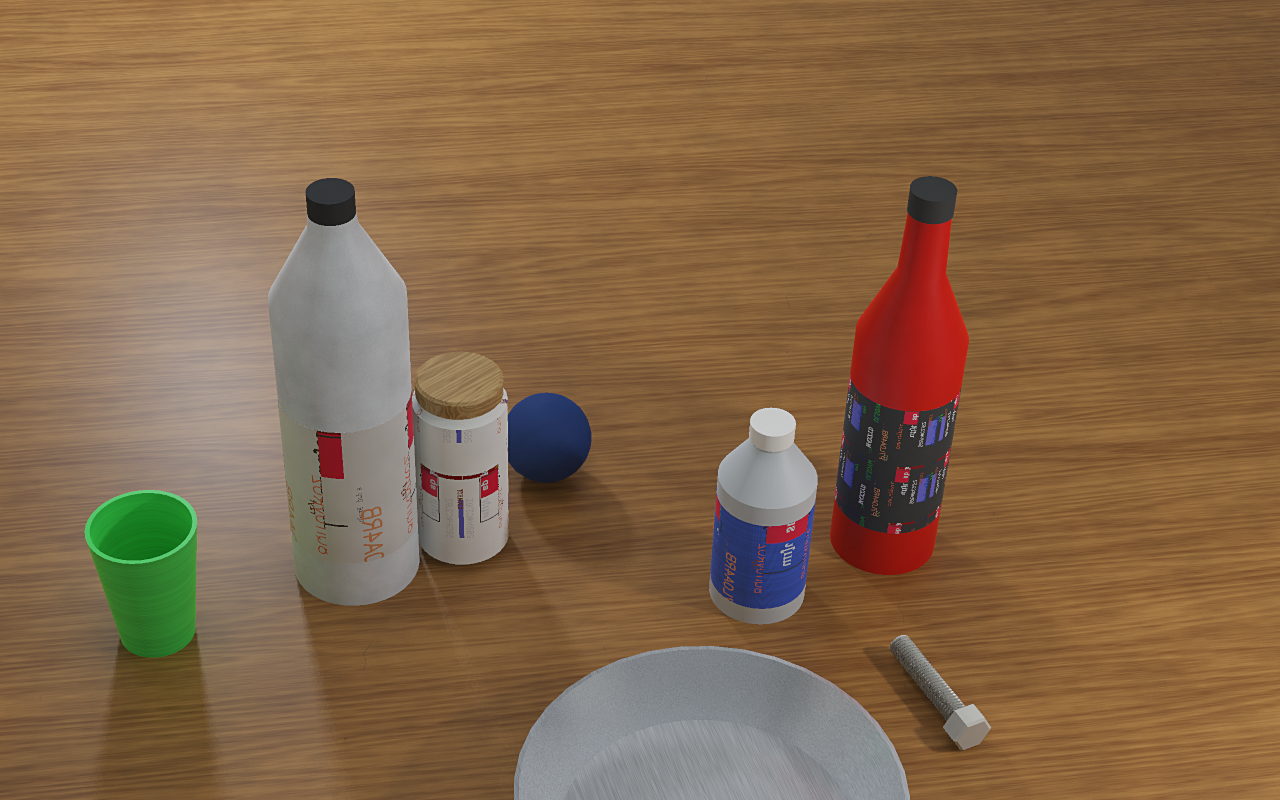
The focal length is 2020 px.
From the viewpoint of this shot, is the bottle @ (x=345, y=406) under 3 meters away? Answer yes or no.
Yes
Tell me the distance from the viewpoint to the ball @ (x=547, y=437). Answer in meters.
~1.46 meters
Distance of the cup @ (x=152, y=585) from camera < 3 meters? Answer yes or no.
Yes
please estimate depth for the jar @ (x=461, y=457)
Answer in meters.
~1.36 meters
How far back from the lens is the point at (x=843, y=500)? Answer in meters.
~1.42 meters
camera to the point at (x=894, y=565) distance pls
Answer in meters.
~1.43 meters
